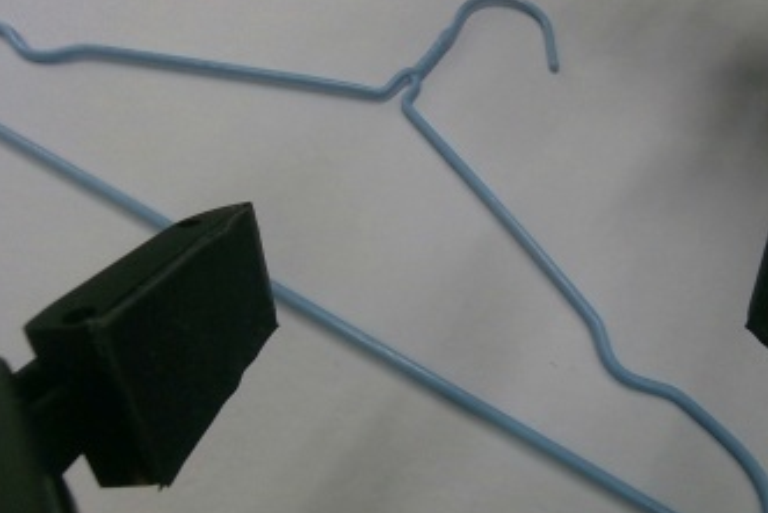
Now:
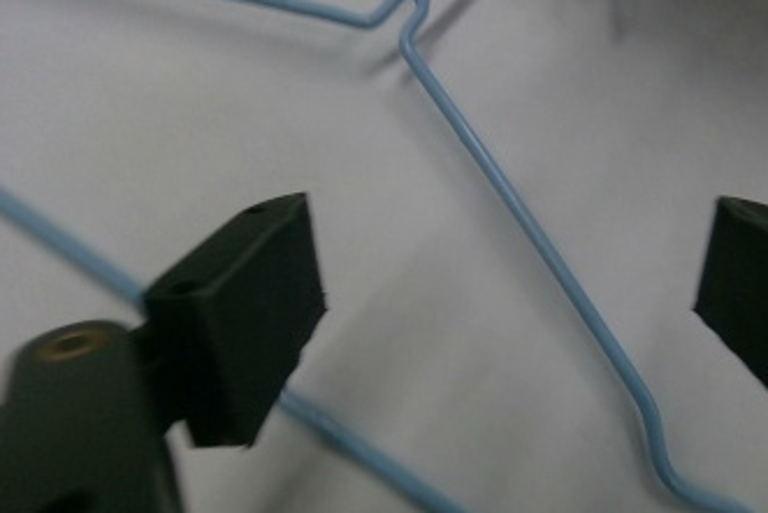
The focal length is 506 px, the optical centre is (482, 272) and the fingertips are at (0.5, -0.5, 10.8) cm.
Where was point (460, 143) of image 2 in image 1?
[454, 173]
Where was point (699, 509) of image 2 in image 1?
[640, 390]
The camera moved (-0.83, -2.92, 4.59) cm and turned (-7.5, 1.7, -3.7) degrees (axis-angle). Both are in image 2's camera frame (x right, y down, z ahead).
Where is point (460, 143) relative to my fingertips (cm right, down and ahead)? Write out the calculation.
Match in image 1: (454, 173)
Lens distortion: small
Without the rotation = (454, 173) rotated by (7.5, -1.7, 3.7) degrees = (447, 100)
Parallax in y = 100 - 143 = -43 px
Pixels from centre = 100 - 272 = -172 px
Depth = (focal length * move down - pixels from centre * move ahead) / parallax = (506 * (-2.92) - (-172) * 4.59) / (-43) = (-1477.52 - (-789.48)) / (-43) = -688.04 / (-43) = 16.0 cm
Right of the camera = (x - centre x) * depth / focal length = (460 - 482) * 16.0 / 506 = -0.7 cm
Down from the camera = (y - centre y) * depth / focal length = (143 - 272) * 16.0 / 506 = -4.1 cm
From the fingertips = (right, down, depth) - fingertips = (-0.7, -4.1, 16.0) - (0.5, -0.5, 10.8) = (-1.2, -3.6, 5.2) cm
Would the fingertips close on that exact spot? no
